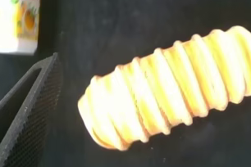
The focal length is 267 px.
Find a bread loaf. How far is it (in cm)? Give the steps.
Position in the image: (169, 88)
Opposite edges: (156, 49), (187, 124)
Size in pixels = √((187 − 156)² + (124 − 49)²) = 81 px
Actual size ≈ 6.1 cm
Depth = focal length × actual size / size in pixels = 267 × 6.1 / 81 = 20.1 cm
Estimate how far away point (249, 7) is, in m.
0.218
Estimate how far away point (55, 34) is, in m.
0.231
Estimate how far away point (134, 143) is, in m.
0.230
